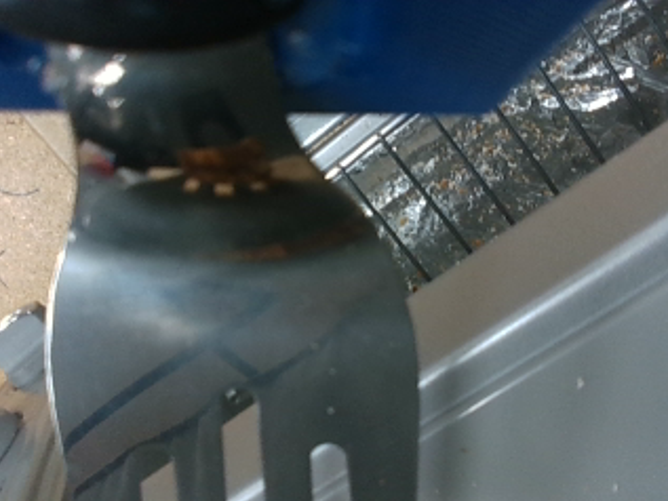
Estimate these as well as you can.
Prompt: farther from camera: pixel x=643, y=146 or pixel x=11, y=337? Answer in JSON.
Response: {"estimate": "pixel x=11, y=337"}

Prompt: Assess if pixel x=500, y=167 is at a larger distance from the camera than pixel x=462, y=333. Answer in JSON.
Response: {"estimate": true}

Prompt: Find the distance between pixel x=544, y=363 and the camera. (in inches) A rough figure will do. Answer in JSON.
Response: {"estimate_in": 5}

